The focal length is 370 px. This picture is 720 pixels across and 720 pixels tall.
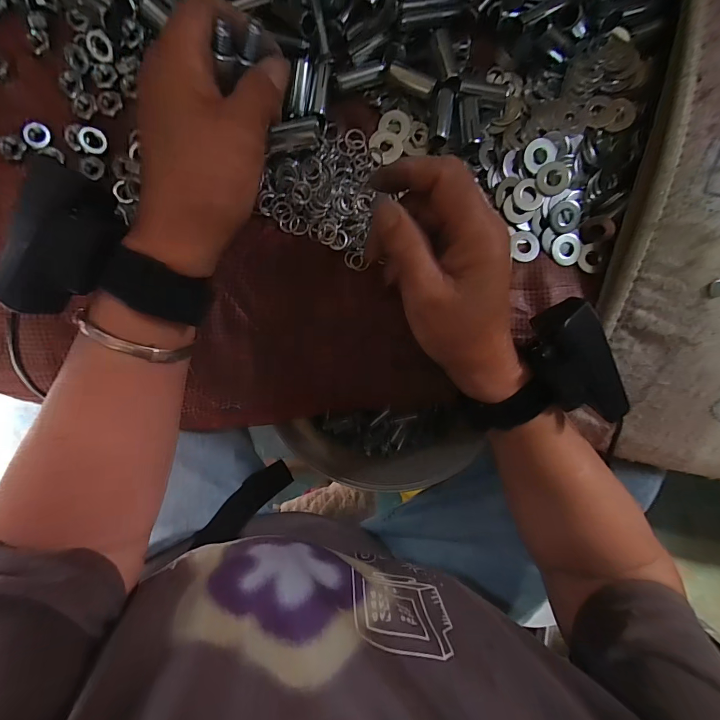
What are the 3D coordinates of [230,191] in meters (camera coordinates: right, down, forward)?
(-0.063, -0.082, 0.179)

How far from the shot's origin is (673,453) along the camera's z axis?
0.27 metres

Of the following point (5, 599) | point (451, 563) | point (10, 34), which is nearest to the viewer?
point (5, 599)

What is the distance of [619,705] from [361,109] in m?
0.38

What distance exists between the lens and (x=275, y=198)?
0.25m

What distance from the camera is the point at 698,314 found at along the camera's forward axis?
0.758 ft

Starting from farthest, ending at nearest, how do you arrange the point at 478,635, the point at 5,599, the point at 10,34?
1. the point at 10,34
2. the point at 478,635
3. the point at 5,599

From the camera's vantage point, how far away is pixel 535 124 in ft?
0.82

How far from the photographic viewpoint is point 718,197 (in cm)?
21.9

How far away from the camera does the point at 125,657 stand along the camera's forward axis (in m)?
0.17

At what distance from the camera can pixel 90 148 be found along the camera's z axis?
0.819 ft

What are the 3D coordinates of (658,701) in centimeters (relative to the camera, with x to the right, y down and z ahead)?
(15.3, 17.5, 18.9)

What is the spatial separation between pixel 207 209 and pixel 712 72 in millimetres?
299

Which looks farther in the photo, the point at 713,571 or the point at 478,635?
the point at 713,571

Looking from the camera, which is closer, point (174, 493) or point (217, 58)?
point (217, 58)

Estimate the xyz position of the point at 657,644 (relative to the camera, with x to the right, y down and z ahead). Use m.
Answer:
(0.169, 0.161, 0.210)

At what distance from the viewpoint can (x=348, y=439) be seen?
0.50m

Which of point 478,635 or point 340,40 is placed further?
point 340,40

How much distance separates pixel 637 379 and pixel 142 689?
0.32 m

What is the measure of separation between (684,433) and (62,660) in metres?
0.38

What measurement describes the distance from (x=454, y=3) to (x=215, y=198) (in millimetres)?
215

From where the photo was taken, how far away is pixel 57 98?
252 millimetres

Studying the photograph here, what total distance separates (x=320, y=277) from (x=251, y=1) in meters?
0.18
